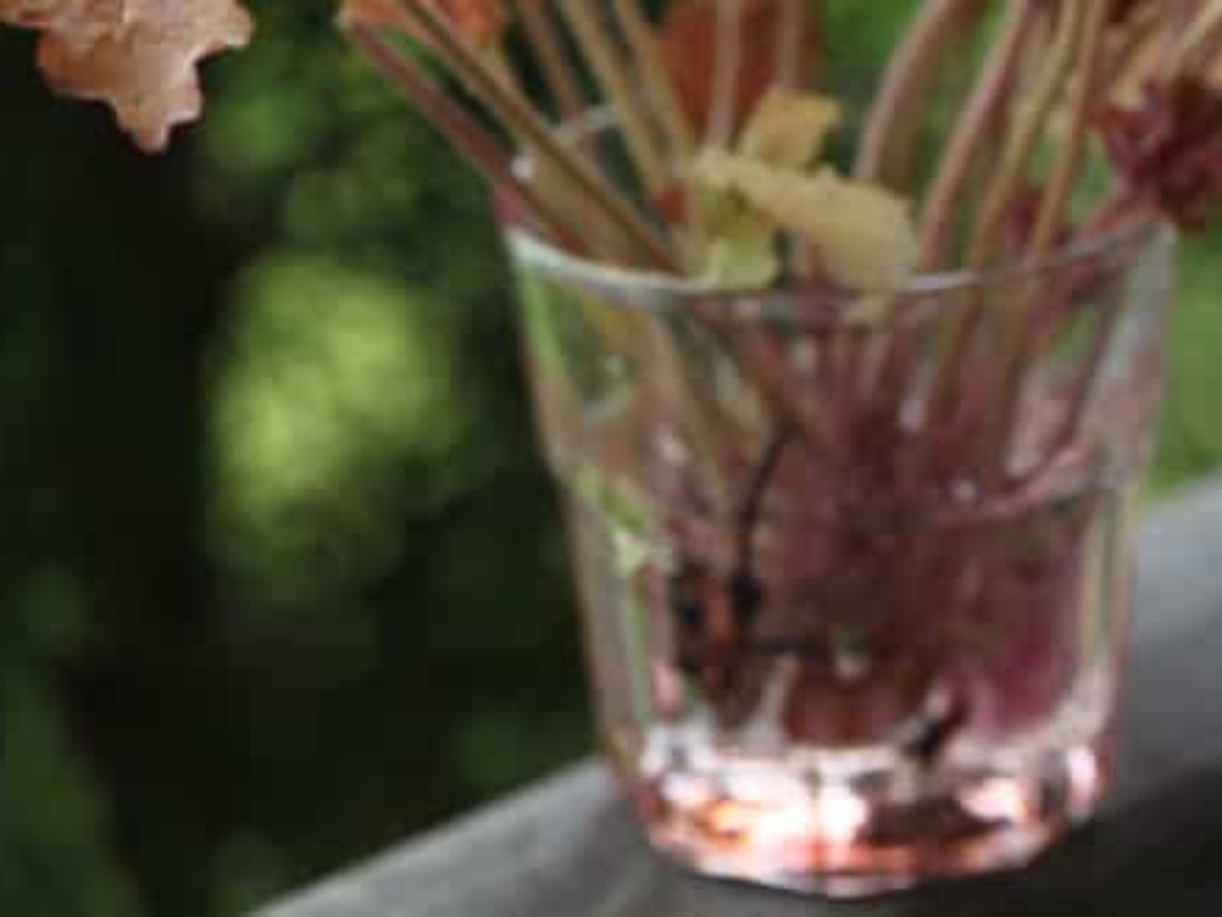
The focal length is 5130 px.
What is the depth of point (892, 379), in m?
0.682
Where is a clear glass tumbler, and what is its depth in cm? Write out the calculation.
Pixel: (856, 551)
Edge pixels: (851, 295), (856, 893)
Apparent size = √((856 - 851)² + (893 - 295)²) = 598 px
Real size ≈ 8.1 cm
Distance = focal length · real size / apparent size = 5130 · 8.1 / 598 = 69.5 cm
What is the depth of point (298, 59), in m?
1.068
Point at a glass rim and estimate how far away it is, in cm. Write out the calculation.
Pixel: (840, 295)
Edge pixels: (526, 268), (1167, 237)
Apparent size = √((1167 - 526)² + (268 - 237)²) = 642 px
Real size ≈ 8.6 cm
Distance = focal length · real size / apparent size = 5130 · 8.6 / 642 = 68.7 cm
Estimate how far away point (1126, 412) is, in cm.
71.1
